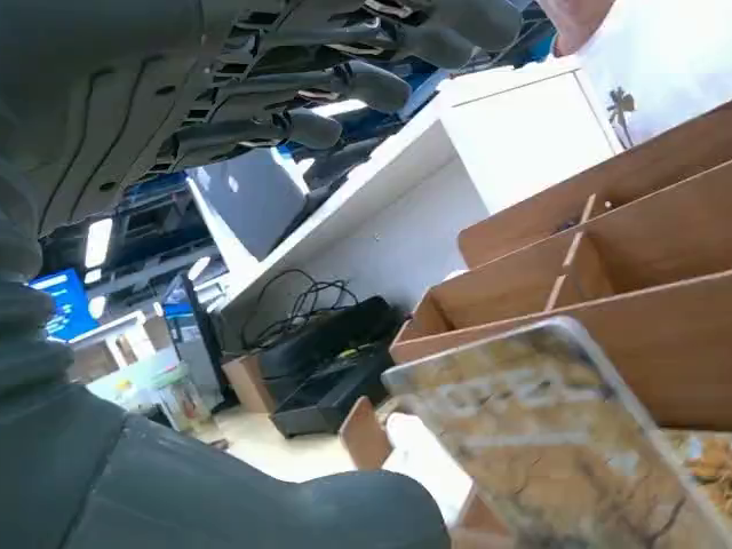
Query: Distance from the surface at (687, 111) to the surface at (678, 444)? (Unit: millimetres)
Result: The estimated distance from the surface at (687, 111) to the surface at (678, 444) is 664 millimetres.
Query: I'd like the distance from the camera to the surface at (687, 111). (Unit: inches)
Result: The surface at (687, 111) is at a depth of 24.6 inches.
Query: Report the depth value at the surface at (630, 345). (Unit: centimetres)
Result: The distance from the camera to the surface at (630, 345) is 12.9 centimetres.
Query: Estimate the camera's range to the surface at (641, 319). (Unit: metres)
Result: The depth of the surface at (641, 319) is 0.123 metres.
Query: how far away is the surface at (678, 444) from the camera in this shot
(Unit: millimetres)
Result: In camera coordinates, the surface at (678, 444) has a depth of 124 millimetres.
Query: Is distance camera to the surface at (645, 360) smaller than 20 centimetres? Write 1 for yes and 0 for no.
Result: 1
